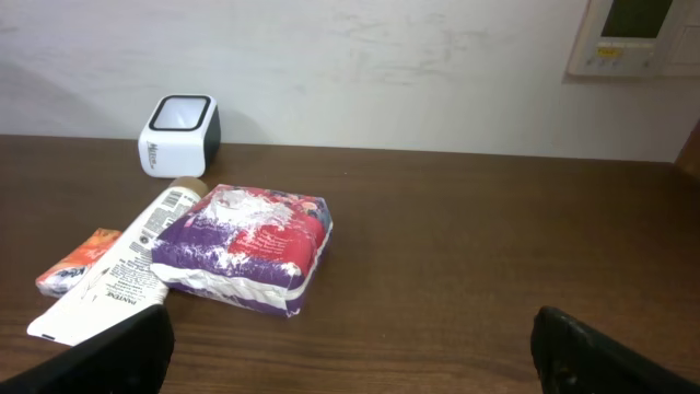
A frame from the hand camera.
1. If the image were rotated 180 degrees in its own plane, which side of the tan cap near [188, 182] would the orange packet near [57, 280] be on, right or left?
right
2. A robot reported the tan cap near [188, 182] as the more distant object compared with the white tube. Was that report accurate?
yes
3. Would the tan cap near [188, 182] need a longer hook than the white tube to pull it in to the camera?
yes
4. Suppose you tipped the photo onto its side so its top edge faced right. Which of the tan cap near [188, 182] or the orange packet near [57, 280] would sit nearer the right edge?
the tan cap
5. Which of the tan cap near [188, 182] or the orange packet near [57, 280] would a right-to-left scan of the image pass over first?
the tan cap
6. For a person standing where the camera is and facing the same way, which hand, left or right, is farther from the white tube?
right
